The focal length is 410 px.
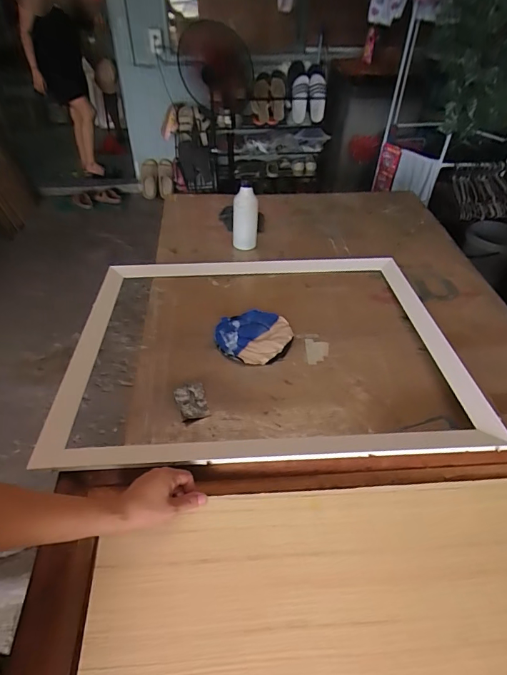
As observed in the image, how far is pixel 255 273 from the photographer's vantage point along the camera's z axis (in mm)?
1116

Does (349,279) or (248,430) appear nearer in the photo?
(248,430)

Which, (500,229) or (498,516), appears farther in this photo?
(500,229)

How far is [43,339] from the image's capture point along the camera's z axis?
2002mm

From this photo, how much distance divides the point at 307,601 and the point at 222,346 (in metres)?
0.514

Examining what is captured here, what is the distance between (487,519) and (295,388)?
0.385 meters

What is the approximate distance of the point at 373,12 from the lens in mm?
2079

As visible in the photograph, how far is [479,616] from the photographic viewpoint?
0.520 m

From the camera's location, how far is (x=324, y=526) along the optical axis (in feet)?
1.943

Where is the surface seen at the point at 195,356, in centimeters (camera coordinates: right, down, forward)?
(-12.5, 4.1, 87.6)

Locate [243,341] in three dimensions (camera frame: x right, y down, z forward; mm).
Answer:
(-22, 9, 911)

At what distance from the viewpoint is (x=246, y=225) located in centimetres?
117.9

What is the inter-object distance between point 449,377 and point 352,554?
0.432 metres

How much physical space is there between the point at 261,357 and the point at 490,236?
1844 mm

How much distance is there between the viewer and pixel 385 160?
238.3 cm

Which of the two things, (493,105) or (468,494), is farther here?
(493,105)

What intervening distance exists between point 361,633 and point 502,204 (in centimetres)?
236.6

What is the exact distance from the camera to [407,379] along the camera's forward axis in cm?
83.9

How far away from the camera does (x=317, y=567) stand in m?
0.553

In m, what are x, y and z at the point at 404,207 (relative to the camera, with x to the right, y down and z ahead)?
(0.518, -0.445, 1.398)

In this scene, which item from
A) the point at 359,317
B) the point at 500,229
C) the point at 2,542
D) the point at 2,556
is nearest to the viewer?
the point at 2,542

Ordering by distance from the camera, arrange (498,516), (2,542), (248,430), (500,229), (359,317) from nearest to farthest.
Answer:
(2,542) → (498,516) → (248,430) → (359,317) → (500,229)

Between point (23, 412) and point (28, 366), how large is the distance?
0.713 ft
